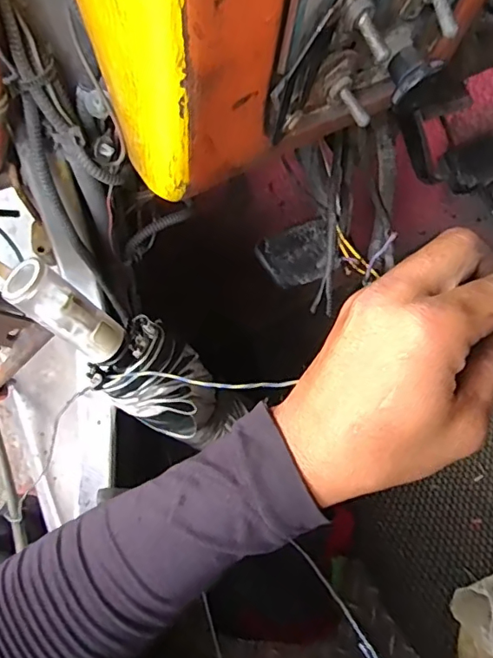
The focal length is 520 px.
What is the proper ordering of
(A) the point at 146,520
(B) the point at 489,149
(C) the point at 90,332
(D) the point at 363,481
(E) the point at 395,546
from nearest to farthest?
(D) the point at 363,481, (A) the point at 146,520, (C) the point at 90,332, (E) the point at 395,546, (B) the point at 489,149

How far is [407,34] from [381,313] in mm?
128

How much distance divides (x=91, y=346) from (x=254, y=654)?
353mm

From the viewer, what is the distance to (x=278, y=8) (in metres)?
0.178

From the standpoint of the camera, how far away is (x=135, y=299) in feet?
1.404

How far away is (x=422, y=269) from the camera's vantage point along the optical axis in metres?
0.221

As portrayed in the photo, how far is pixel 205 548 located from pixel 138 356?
0.162 m

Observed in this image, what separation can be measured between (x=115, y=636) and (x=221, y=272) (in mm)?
540

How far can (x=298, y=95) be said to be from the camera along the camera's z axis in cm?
22.6

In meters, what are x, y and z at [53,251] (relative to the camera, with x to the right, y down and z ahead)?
(-0.141, -0.057, 0.374)

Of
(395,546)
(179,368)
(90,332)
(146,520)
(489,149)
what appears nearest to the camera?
(146,520)

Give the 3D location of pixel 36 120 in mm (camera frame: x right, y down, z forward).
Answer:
(-121, -120, 296)

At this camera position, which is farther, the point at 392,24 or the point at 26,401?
the point at 26,401

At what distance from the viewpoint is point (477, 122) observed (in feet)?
2.672

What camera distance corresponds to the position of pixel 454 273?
0.226 metres

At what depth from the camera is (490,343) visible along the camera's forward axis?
0.768 ft

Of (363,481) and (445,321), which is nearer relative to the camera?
(445,321)

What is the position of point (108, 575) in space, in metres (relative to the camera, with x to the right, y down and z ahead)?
(-0.066, 0.119, 0.247)

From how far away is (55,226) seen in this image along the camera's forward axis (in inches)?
13.94

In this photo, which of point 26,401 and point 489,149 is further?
point 26,401

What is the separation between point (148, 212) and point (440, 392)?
31.4 centimetres

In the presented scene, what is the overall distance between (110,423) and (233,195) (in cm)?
40.7

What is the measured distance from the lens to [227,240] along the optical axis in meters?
0.722
